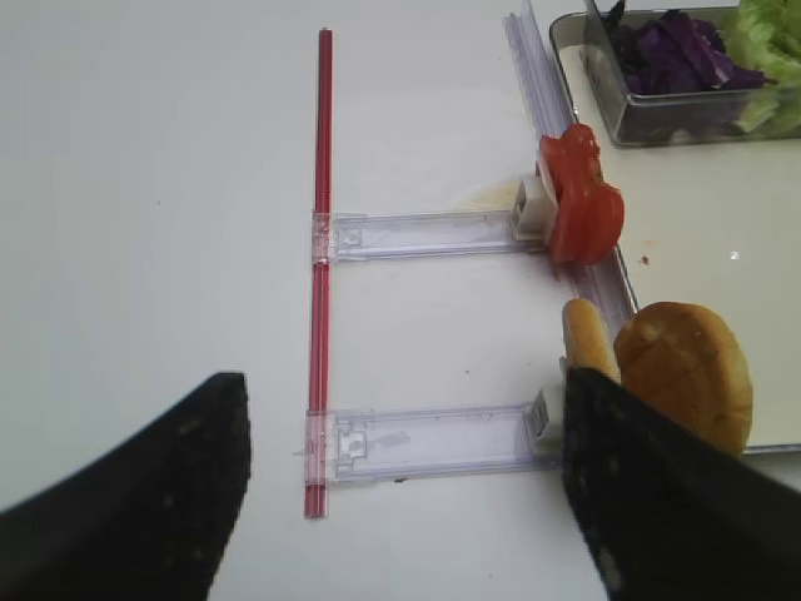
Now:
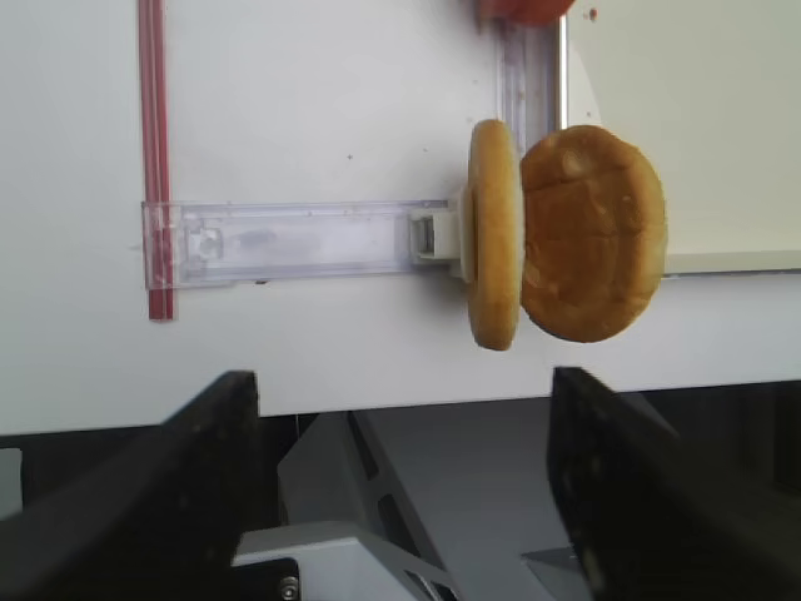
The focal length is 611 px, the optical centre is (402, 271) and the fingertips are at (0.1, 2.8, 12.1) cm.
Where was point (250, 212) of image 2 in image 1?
[390, 417]
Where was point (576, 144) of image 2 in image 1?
[648, 314]
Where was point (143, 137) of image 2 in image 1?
[311, 365]
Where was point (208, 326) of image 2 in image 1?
[353, 521]
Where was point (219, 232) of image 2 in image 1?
[365, 434]
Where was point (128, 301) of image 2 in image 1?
[288, 498]
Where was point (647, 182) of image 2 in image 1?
[711, 318]
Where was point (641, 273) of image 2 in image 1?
[732, 389]
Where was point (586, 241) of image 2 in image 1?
[679, 383]
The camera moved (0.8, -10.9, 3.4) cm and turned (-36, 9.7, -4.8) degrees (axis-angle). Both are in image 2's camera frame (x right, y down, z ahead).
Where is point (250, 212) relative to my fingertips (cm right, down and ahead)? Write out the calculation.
In image 1: (390, 417)
Lens distortion: small
Corrected for the turn = (390, 417) rotated by (36, -9.7, 4.8) degrees = (282, 9)
Shift in y = 9 - 212 = -203 px
Pixels from centre = 9 - 271 = -262 px
Depth = (focal length × move down - pixels from centre × move ahead) / shift = (611 × (-10.9) - (-262) × 3.4) / (-203) = (-6659.9 - (-890.8)) / (-203) = -5769.1 / (-203) = 28.4 cm
Right of the camera = (x - centre x) × depth / focal length = (250 - 402) × 28.4 / 611 = -7.1 cm
Down from the camera = (y - centre y) × depth / focal length = (212 - 271) × 28.4 / 611 = -2.7 cm
From the fingertips = (right, down, depth) - fingertips = (-7.1, -2.7, 28.4) - (0.1, 2.8, 12.1) = (-7.2, -5.5, 16.3) cm
If I closed now, would that point be between the fingertips? no
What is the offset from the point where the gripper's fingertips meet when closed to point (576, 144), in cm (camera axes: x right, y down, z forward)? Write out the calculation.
In image 1: (648, 314)
Lens distortion: small
Corrected for the turn = (648, 314) rotated by (36, -9.7, 4.8) degrees = (573, -81)
Shift in y = -81 - 144 = -225 px
Pixels from centre = -81 - 271 = -352 px
Depth = (focal length × move down - pixels from centre × move ahead) / shift = (611 × (-10.9) - (-352) × 3.4) / (-225) = (-6659.9 - (-1196.8)) / (-225) = -5463.1 / (-225) = 24.3 cm
Right of the camera = (x - centre x) × depth / focal length = (576 - 402) × 24.3 / 611 = 6.9 cm
Down from the camera = (y - centre y) × depth / focal length = (144 - 271) × 24.3 / 611 = -5.1 cm
From the fingertips = (right, down, depth) - fingertips = (6.9, -5.1, 24.3) - (0.1, 2.8, 12.1) = (6.8, -7.9, 12.2) cm
If I closed now, would that point be between the fingertips? no
